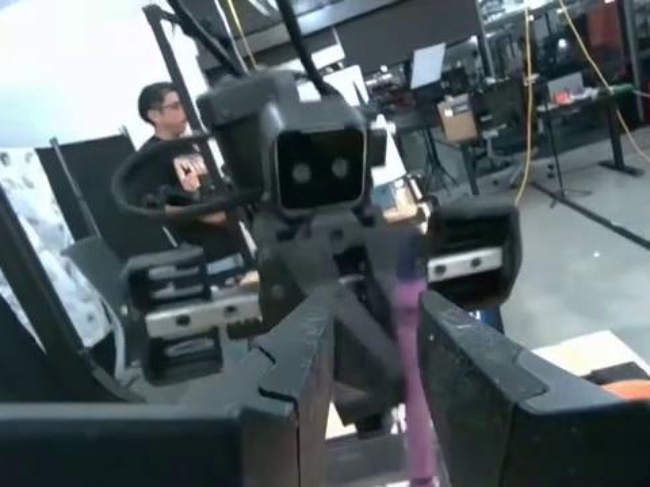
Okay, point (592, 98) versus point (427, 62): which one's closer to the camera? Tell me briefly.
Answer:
Going with point (592, 98).
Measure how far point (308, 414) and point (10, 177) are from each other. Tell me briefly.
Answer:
Best guess: 3.21 metres.
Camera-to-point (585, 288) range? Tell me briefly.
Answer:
Roughly 2.33 metres.
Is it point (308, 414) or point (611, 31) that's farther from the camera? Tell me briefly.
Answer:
Point (611, 31), I'd say.
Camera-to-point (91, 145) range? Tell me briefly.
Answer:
Somewhere near 3.46 metres.
